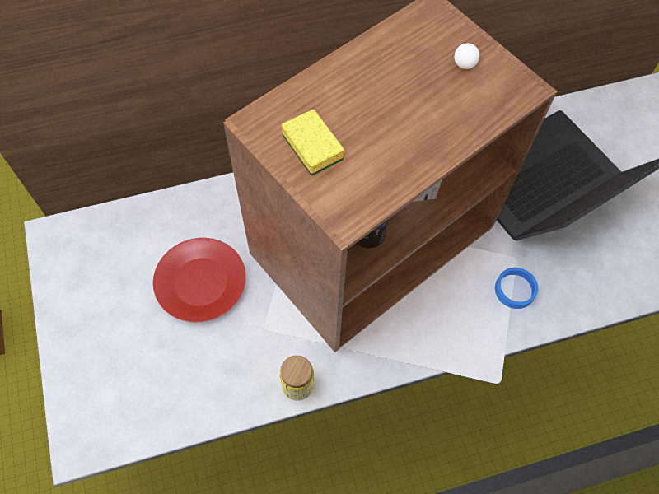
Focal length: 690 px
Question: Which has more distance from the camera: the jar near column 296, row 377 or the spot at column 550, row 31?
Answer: The spot at column 550, row 31 is more distant.

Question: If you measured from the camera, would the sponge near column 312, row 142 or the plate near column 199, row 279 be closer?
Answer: Pretty sure it's the sponge.

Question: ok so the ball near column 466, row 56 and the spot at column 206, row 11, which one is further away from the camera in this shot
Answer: The spot at column 206, row 11 is further away.

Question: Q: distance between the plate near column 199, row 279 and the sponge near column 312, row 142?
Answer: Looks like 0.58 m.

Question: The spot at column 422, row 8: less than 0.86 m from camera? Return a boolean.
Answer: False

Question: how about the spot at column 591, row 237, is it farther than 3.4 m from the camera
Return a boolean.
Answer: False

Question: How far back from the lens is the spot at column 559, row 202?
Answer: Its depth is about 1.66 m.

